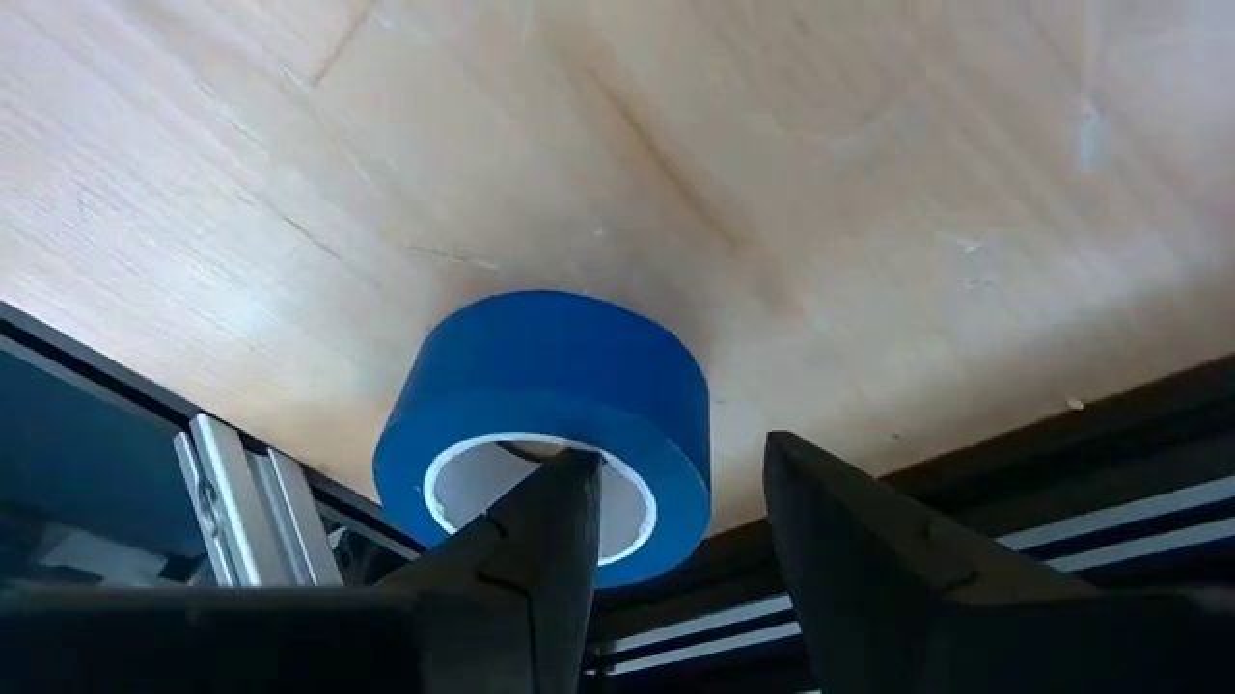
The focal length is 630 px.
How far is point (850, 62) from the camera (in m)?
0.071
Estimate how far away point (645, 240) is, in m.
0.090
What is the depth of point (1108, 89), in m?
0.071
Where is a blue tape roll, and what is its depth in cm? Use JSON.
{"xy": [550, 394], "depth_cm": 8.7}
